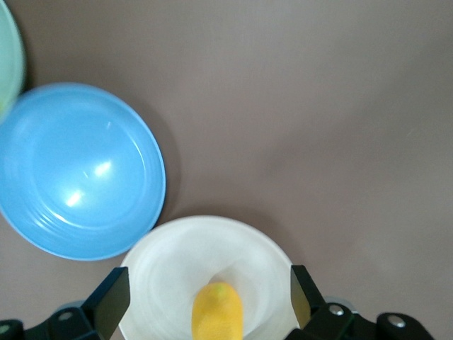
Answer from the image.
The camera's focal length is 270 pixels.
From the spot where the gripper fingertips meet, where is the lemon? I want three numbers in centimeters, along the camera axes x forward, y right, z up.
11.9, 0.0, -9.4
